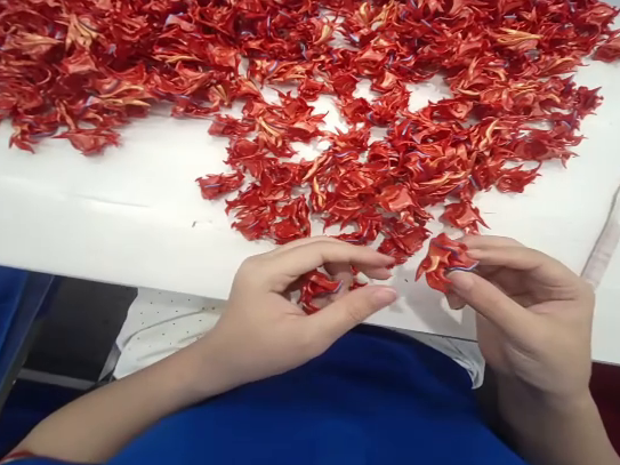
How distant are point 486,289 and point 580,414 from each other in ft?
0.360

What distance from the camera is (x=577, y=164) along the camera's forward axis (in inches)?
11.08

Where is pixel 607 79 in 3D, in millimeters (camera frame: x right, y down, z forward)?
(270, -181, 282)

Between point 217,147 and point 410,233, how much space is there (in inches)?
6.90

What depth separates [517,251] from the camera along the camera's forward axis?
199mm

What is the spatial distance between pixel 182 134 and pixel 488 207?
0.260 meters

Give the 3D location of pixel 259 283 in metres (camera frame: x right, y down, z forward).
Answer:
(-0.026, 0.033, 0.197)

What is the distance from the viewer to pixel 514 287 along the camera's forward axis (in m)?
0.229

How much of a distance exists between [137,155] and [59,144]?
64 millimetres

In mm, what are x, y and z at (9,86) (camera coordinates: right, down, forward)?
(-223, -143, 249)

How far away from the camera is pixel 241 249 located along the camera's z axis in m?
0.282

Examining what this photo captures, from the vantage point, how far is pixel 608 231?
27.5 cm

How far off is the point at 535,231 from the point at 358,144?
16.6 centimetres

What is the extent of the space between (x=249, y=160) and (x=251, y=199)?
3.9 centimetres

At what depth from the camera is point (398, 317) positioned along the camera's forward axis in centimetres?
28.2

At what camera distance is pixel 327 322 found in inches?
7.66

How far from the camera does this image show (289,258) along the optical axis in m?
0.197

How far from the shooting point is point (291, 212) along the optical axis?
271mm
